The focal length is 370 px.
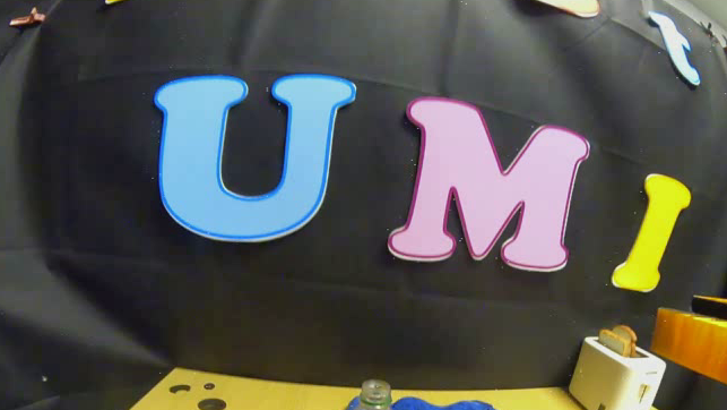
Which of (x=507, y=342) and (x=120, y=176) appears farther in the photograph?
(x=507, y=342)

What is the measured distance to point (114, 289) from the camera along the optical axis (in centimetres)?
56.7

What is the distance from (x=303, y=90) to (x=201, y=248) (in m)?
0.347

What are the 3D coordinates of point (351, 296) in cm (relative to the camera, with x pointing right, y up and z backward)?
(-2.2, -17.7, -60.4)

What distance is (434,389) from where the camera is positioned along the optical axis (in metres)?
0.641

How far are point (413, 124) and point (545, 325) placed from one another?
0.513 m

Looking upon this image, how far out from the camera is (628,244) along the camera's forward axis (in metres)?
0.624

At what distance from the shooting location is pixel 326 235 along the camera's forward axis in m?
0.588

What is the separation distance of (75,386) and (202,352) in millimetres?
384

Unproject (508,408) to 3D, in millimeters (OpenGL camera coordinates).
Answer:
(308, -459, -591)

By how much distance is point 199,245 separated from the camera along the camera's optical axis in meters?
0.578

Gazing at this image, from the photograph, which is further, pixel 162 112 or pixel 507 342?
pixel 507 342

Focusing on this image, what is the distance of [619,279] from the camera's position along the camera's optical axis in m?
0.631

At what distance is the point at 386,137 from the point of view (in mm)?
586

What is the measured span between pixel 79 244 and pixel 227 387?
459 millimetres

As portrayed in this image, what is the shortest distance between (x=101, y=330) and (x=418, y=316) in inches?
25.64

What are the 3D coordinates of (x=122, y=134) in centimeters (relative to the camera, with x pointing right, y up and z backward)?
(-43.3, 17.8, -55.1)

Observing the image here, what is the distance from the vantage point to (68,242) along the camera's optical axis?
1.813ft

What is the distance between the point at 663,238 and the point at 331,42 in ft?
2.711

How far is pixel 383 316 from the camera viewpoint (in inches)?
24.08
